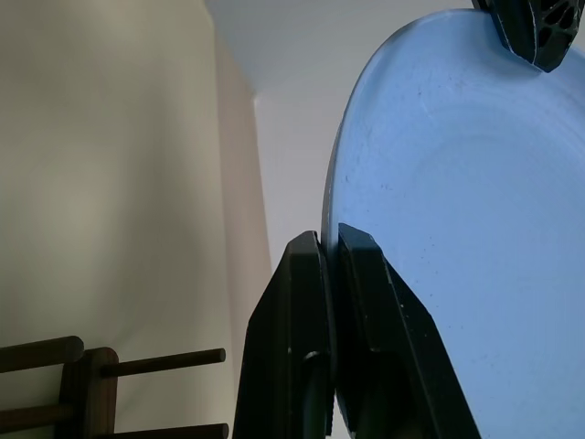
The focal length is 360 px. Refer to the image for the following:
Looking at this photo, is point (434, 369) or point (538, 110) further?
point (538, 110)

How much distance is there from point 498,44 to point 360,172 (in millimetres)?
91

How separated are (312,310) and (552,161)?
0.153 m

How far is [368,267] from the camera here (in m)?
0.073

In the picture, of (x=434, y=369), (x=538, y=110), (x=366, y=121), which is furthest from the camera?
(x=538, y=110)

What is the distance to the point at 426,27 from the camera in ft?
0.415

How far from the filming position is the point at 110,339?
23.3 cm

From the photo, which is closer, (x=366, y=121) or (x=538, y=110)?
(x=366, y=121)

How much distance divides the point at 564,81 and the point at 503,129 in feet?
0.147

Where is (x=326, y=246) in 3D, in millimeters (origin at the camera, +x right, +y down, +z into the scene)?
(9, 6, 83)

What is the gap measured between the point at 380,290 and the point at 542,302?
0.105 metres

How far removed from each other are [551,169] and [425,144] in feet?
0.240

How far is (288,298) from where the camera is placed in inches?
2.67

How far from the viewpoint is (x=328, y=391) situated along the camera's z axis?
0.061 metres

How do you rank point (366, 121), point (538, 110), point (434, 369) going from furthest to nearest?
point (538, 110) → point (366, 121) → point (434, 369)

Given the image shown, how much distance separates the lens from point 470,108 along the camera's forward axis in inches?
5.59

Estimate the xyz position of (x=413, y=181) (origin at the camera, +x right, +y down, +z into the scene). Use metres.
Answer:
(0.043, -0.013, 0.124)

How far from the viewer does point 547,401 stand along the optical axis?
0.405ft

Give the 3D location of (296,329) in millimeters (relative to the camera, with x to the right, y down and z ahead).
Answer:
(2, 19, 62)

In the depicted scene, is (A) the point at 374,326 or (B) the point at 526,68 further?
(B) the point at 526,68

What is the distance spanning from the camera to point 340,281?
0.248ft

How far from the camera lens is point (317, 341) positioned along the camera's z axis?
60 mm

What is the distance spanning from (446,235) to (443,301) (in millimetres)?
23
